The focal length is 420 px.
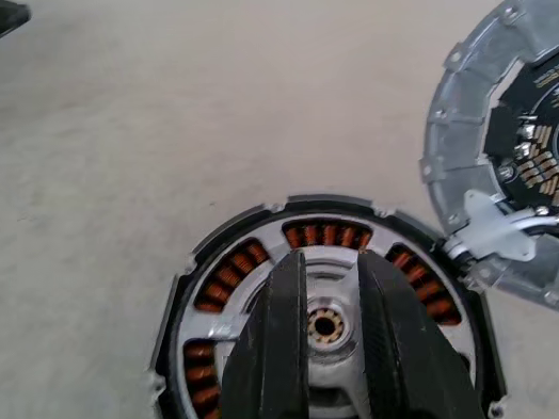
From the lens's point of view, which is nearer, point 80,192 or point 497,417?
point 497,417

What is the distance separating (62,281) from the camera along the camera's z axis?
0.161 m

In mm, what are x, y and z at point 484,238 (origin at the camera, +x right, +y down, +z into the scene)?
(50, 7, 102)

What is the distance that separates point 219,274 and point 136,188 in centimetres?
10.4

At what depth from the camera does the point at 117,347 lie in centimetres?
14.4

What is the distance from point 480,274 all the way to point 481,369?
0.84 inches

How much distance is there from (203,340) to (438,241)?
6.1 cm

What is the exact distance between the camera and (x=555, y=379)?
124mm

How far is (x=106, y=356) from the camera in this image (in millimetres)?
141

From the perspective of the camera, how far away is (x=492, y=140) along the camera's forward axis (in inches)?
4.06

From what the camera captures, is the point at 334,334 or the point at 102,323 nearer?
the point at 334,334

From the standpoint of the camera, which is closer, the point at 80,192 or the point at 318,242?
the point at 318,242

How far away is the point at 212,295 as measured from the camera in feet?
0.330

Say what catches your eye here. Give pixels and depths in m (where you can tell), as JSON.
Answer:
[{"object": "lid", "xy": [461, 139], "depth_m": 0.105}, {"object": "motor housing", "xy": [174, 303]}, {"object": "spoked rotor", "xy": [270, 237], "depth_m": 0.108}]

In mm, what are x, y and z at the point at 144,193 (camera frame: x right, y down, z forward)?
(-60, -7, 188)

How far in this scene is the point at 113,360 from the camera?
0.140m

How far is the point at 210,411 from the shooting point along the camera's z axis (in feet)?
0.288

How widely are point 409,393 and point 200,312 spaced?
0.173ft
